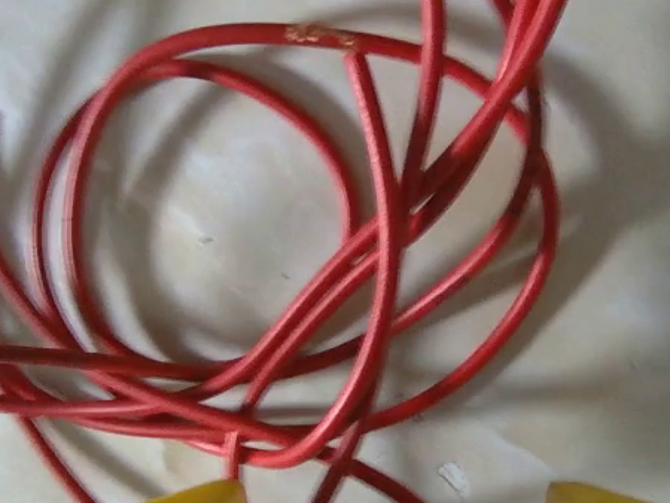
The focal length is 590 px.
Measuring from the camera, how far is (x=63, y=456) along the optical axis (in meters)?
0.13

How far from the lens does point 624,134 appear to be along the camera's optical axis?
0.09 meters

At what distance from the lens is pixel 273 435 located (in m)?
0.11

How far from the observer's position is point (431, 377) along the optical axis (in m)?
0.11

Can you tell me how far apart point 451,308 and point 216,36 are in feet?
0.20

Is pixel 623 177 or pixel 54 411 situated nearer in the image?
pixel 623 177

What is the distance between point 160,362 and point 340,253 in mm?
43

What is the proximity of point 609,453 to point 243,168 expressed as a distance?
8.6cm

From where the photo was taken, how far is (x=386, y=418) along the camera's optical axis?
0.11 m

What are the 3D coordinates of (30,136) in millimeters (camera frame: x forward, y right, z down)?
(114, -56, -21)

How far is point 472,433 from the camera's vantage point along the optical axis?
0.11 metres

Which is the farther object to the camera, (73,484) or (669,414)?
(73,484)

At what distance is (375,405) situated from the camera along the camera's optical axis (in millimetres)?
112

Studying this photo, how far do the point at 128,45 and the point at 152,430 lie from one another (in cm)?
7.2

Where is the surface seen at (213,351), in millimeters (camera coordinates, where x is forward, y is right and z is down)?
(116, -23, 20)

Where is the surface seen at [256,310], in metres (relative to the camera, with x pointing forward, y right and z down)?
(0.113, -0.015, 0.011)

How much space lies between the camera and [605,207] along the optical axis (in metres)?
0.10

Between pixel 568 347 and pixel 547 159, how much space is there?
0.03m

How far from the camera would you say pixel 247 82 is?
102 mm

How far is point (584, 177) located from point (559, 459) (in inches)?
2.11

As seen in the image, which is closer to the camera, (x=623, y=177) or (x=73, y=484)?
(x=623, y=177)
